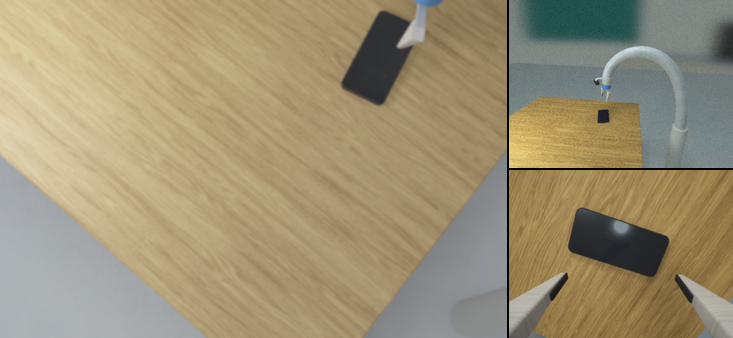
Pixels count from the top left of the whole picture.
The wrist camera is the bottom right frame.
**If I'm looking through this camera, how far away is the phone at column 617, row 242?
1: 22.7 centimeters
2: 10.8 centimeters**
1

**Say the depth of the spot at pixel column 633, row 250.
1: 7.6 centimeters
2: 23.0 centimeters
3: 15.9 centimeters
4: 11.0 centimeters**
2

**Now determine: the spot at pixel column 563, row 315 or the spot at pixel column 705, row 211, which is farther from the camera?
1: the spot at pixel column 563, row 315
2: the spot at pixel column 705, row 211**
1

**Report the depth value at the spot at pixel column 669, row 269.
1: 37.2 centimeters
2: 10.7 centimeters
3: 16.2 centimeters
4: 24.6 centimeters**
4

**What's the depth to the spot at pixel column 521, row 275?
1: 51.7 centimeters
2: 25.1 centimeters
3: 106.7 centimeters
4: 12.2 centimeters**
2

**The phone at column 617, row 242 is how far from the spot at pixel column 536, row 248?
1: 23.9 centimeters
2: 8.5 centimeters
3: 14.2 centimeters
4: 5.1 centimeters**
3

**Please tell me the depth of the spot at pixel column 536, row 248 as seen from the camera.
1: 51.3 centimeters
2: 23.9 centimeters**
2

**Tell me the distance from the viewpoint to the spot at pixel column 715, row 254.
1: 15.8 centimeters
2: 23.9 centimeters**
2

